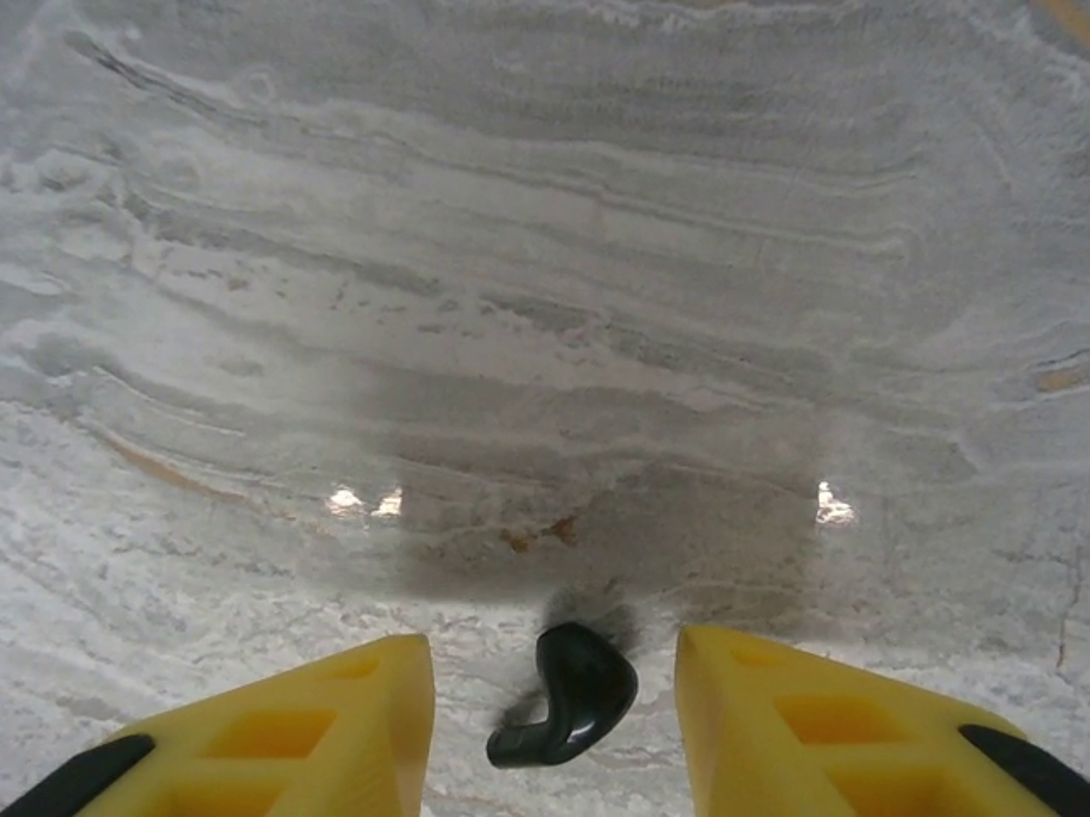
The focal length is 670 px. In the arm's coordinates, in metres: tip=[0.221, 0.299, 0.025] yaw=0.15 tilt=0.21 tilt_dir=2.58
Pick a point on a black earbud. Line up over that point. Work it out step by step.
Black earbud: at (588, 679)
Going straight down, the gripper lands at: (560, 634)
Error right in the picture ≈ 0.005 m
Error up in the picture ≈ -0.006 m
Picture right, in the arm's axes = (cos(yaw), sin(yaw)) = (cos(0.15), sin(0.15)) = (0.989, 0.149)
Picture up, in the arm's axes = (-sin(yaw), cos(yaw)) = (-0.149, 0.989)
Move = error right × picture right + error up × picture up = 0.005 × (0.989, 0.149) + (-0.006) × (-0.149, 0.989) = (0.006, -0.005) m
Target = tip + move = (0.221, 0.299) + (0.006, -0.005) = (0.227, 0.294) m
Length of the move = √(0.006² + (-0.005)²) = 0.008 m
Lined up before the move (within 0.02 m)? 0.008 < 0.02, so yes
